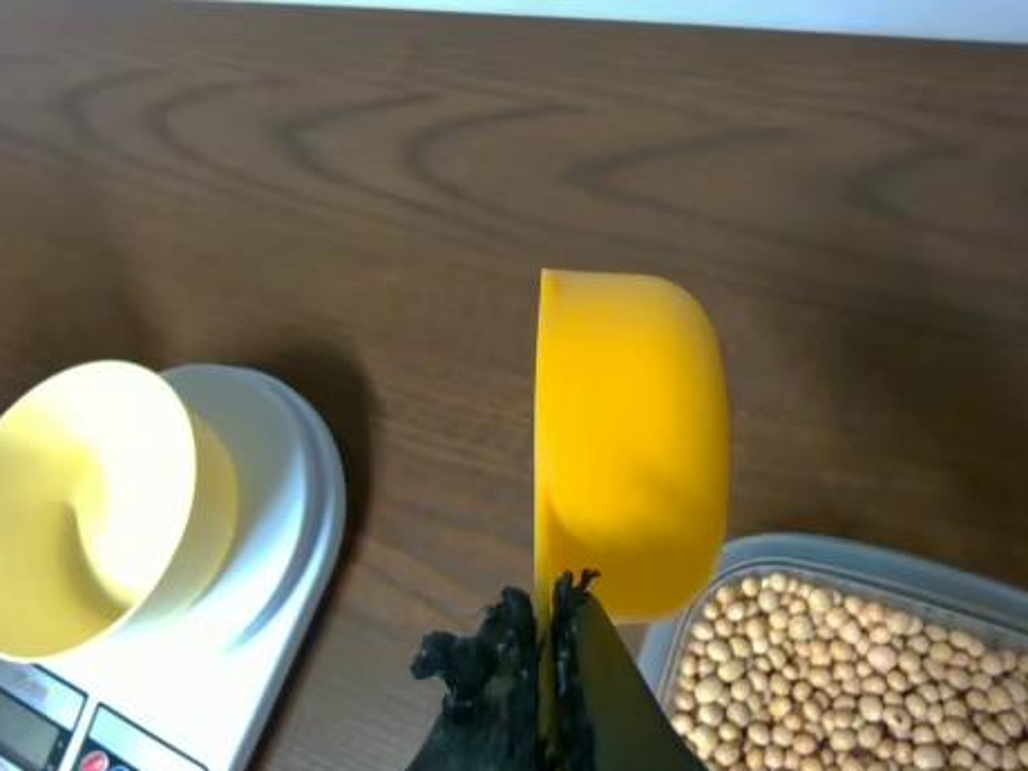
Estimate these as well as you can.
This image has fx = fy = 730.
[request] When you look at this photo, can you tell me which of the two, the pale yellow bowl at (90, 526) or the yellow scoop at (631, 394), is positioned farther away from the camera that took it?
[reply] the pale yellow bowl
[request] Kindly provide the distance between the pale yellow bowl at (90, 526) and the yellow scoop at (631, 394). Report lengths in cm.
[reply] 30.8 cm
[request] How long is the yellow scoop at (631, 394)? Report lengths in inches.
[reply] 2.3 in
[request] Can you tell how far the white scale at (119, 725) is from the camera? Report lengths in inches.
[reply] 12.2 in
